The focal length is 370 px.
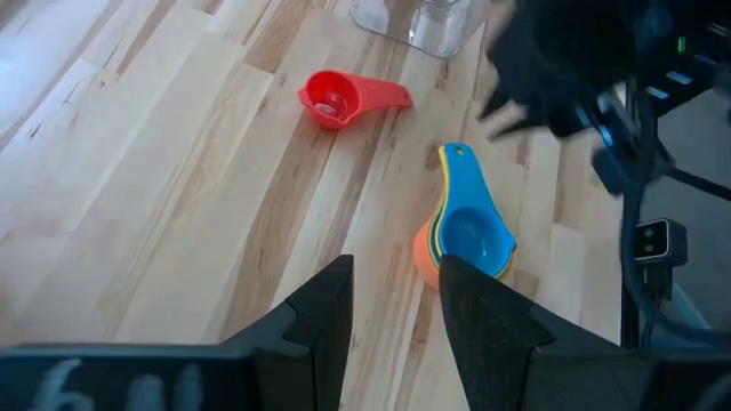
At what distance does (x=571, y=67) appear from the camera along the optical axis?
0.20 metres

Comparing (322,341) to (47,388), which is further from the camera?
(322,341)

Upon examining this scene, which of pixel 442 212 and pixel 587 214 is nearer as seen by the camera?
pixel 442 212

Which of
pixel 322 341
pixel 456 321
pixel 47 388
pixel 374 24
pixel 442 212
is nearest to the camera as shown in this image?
pixel 47 388

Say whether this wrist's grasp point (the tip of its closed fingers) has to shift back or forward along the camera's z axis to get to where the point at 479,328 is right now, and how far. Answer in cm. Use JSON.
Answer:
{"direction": "back", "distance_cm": 3.2}

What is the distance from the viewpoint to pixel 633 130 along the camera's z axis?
22.2 cm

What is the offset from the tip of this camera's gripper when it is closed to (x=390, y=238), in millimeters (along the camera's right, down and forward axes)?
(12, 11, 268)

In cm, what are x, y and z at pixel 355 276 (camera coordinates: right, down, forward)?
(-1.2, 6.5, 35.6)

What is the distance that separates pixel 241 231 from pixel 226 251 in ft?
0.07

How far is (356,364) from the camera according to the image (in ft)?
1.08

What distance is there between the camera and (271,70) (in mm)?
411

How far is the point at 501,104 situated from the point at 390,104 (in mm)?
138

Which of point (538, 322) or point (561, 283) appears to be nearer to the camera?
point (538, 322)

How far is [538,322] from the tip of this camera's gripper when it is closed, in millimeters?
48

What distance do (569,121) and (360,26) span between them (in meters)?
0.31

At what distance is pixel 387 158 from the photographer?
407 mm

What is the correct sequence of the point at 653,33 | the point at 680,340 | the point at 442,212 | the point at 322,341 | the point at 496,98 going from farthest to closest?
the point at 680,340 > the point at 442,212 > the point at 496,98 > the point at 653,33 > the point at 322,341

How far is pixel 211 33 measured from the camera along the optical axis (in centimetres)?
40.9

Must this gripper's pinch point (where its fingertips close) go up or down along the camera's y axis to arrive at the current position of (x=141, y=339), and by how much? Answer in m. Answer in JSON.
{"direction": "down", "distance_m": 0.088}

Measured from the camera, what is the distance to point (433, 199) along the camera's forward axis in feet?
1.32

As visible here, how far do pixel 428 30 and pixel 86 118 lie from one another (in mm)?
403

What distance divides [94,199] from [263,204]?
5.76 inches

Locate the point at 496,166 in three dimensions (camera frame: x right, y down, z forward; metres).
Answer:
(0.151, -0.050, 0.436)

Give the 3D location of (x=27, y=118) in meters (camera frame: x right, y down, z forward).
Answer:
(-0.312, -0.083, 0.336)

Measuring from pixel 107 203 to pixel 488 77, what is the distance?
450 millimetres

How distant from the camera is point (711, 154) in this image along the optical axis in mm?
1833

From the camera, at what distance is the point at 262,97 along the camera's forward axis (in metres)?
0.40
